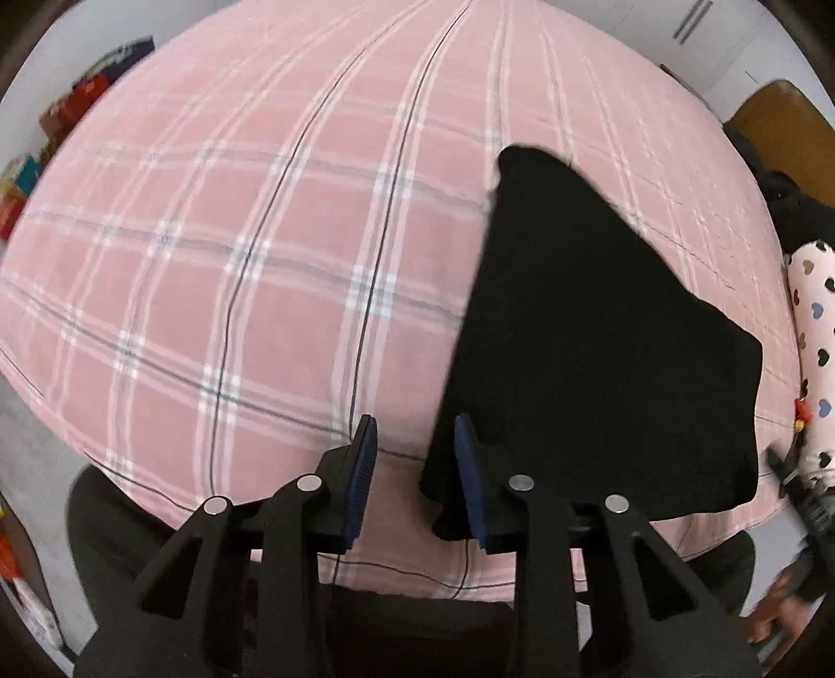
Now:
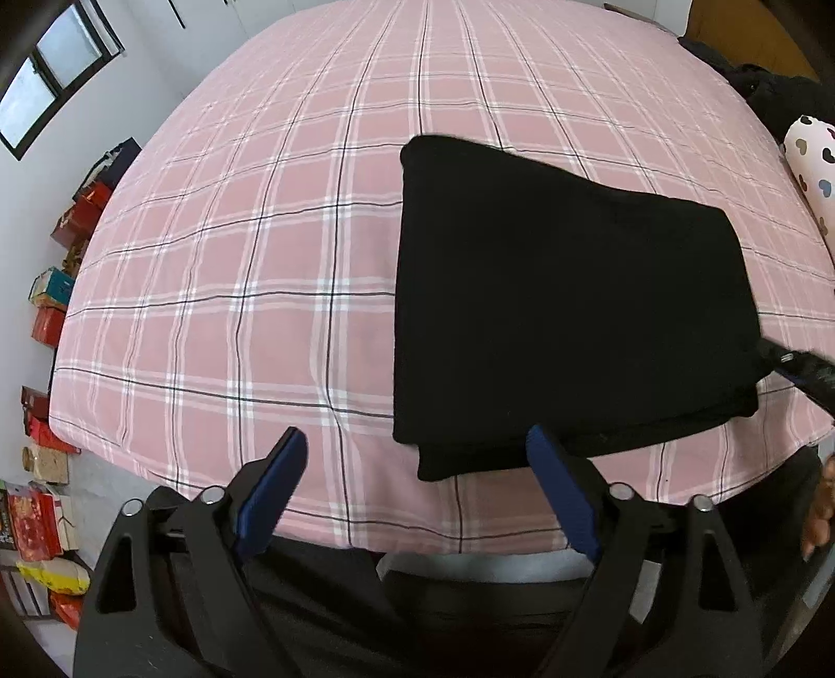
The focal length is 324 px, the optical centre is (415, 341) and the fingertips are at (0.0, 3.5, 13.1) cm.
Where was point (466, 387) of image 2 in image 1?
[510, 443]
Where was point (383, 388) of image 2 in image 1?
[417, 426]
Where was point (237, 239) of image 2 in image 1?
[253, 177]
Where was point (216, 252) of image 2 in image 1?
[221, 186]
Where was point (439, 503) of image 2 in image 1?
[449, 555]
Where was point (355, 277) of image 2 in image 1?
[404, 277]
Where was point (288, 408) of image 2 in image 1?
[288, 424]
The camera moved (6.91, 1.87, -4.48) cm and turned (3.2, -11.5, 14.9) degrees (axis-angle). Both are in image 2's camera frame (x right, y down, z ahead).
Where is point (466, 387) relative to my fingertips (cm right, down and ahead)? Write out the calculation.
In image 1: (510, 443)
Lens distortion: small
With the camera's turn undone = (510, 443) rotated by (-3.2, 11.5, -14.9) degrees = (617, 434)
Shift in x = 617 − 466 = 151 px
Pixels from centre = 617 − 415 = 202 px
Depth = (focal length × move right − pixels from centre × move ahead) ÷ shift = (324 × 6.91 − 202 × (-4.48)) ÷ 151 = (2238.84 − (-904.96)) ÷ 151 = 3143.8 ÷ 151 = 20.8 cm
Right of the camera = (x − centre x) × depth ÷ focal length = (466 − 415) × 20.8 ÷ 324 = 3.3 cm
Down from the camera = (y − centre y) × depth ÷ focal length = (387 − 341) × 20.8 ÷ 324 = 3.0 cm
From the fingertips = (right, down, depth) − fingertips = (3.3, 3.0, 20.8) − (0.0, 3.5, 13.1) = (3.3, -0.5, 7.7) cm
Between the fingers? no
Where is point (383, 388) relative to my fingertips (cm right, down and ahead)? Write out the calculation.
In image 1: (417, 426)
Lens distortion: small
With the camera's turn undone = (417, 426) rotated by (-3.2, 11.5, -14.9) degrees = (508, 436)
Shift in x = 508 − 383 = 125 px
Pixels from centre = 508 − 415 = 93 px
Depth = (focal length × move right − pixels from centre × move ahead) ÷ shift = (324 × 6.91 − 93 × (-4.48)) ÷ 125 = (2238.84 − (-416.64)) ÷ 125 = 2655.48 ÷ 125 = 21.2 cm
Right of the camera = (x − centre x) × depth ÷ focal length = (383 − 415) × 21.2 ÷ 324 = -2.1 cm
Down from the camera = (y − centre y) × depth ÷ focal length = (388 − 341) × 21.2 ÷ 324 = 3.1 cm
From the fingertips = (right, down, depth) − fingertips = (-2.1, 3.1, 21.2) − (0.0, 3.5, 13.1) = (-2.1, -0.4, 8.1) cm
Between the fingers? no
